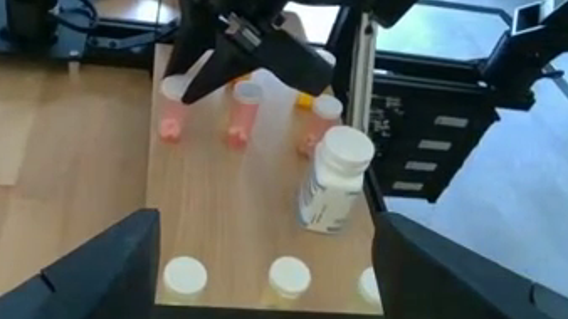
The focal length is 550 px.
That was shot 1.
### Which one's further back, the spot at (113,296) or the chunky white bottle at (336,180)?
The chunky white bottle at (336,180)

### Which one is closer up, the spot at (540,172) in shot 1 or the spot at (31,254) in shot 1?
The spot at (31,254) in shot 1

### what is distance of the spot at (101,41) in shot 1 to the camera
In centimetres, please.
60.6 centimetres

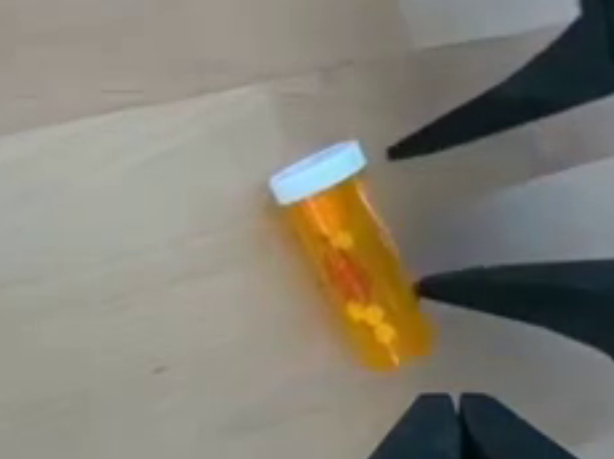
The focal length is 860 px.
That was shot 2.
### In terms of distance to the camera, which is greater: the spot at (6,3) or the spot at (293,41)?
The spot at (293,41)

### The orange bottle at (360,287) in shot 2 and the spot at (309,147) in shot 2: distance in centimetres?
4.3 centimetres

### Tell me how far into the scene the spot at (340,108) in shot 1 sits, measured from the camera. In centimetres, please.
49.3 centimetres

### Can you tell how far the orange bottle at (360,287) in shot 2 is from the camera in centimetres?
24.6 centimetres

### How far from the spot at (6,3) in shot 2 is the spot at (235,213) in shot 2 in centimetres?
7.6 centimetres

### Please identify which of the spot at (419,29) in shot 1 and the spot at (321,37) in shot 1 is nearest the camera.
The spot at (321,37) in shot 1

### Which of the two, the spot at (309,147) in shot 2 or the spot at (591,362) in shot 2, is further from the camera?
The spot at (591,362) in shot 2

